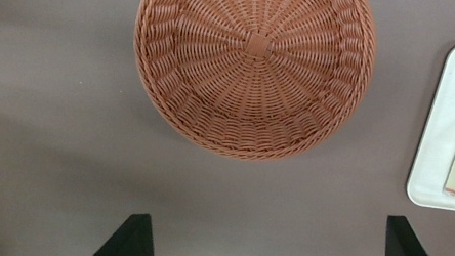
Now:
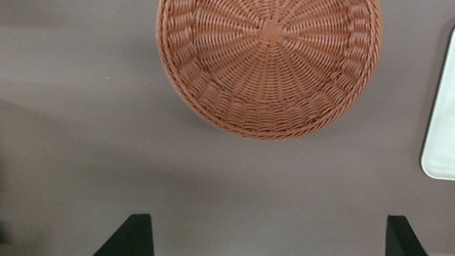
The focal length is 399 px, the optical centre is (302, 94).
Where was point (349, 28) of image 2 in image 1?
[341, 46]
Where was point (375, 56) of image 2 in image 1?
[366, 78]
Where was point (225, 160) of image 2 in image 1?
[203, 175]
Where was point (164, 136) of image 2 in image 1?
[138, 148]
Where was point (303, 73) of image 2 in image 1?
[290, 90]
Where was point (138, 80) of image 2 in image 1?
[114, 87]
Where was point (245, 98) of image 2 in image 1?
[226, 113]
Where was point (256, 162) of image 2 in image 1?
[235, 179]
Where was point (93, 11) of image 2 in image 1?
[68, 12]
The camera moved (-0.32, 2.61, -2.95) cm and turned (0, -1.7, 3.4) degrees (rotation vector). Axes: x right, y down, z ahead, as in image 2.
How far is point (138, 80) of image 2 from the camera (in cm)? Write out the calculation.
Same point in image 1: (114, 87)
Lens distortion: small
Corrected for the turn = (114, 87) rotated by (0, 1.7, -3.4) degrees = (128, 98)
Shift in y = 98 - 80 = 18 px
Pixels from centre = 98 - 94 = 4 px
Depth = (focal length * move down - pixels from centre * move ahead) / shift = (399 * 2.61 - 4 * (-2.95)) / 18 = (1041.39 - (-11.8)) / 18 = 1053.19 / 18 = 58.5 cm
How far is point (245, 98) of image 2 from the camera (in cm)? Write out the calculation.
Same point in image 1: (226, 113)
Lens distortion: small
Corrected for the turn = (226, 113) rotated by (0, 1.7, -3.4) degrees = (239, 117)
Shift in y = 117 - 98 = 19 px
Pixels from centre = 117 - 94 = 23 px
Depth = (focal length * move down - pixels from centre * move ahead) / shift = (399 * 2.61 - 23 * (-2.95)) / 19 = (1041.39 - (-67.85)) / 19 = 1109.24 / 19 = 58.4 cm
